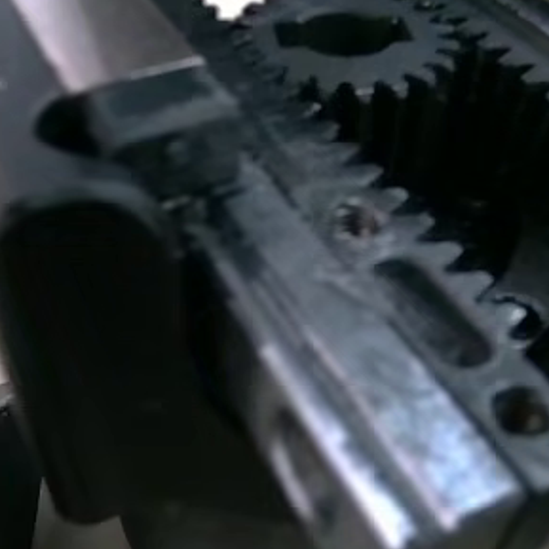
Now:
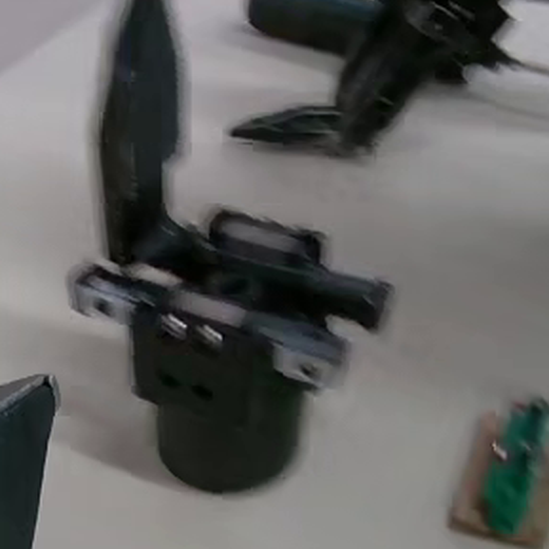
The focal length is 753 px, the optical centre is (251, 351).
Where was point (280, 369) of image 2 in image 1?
moved
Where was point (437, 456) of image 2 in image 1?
out of view
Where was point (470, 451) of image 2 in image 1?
out of view
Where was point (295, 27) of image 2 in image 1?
out of view
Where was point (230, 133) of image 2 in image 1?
out of view
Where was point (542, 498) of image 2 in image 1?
out of view
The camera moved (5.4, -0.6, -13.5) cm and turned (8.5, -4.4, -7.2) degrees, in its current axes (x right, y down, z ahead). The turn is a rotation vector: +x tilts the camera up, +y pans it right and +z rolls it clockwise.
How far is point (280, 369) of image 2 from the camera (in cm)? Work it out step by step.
Match in image 1: it moved, so can't triangulate
Depth by eye ≈ 18.8 cm
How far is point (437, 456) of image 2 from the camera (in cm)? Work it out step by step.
Match in image 1: out of view, so can't triangulate
Depth by eye ≈ 23.7 cm
